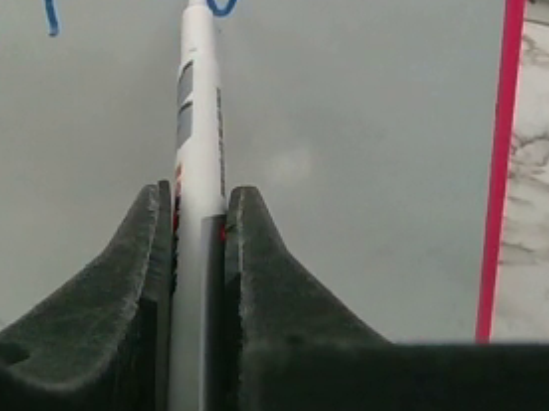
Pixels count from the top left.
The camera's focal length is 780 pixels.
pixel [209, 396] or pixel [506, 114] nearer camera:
Pixel [209, 396].
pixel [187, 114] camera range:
16.0 cm.
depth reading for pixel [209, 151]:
15.2 cm.
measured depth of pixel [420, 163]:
25.9 cm.
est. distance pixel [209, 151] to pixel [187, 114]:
1.3 cm.
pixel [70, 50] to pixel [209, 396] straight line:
14.6 cm.
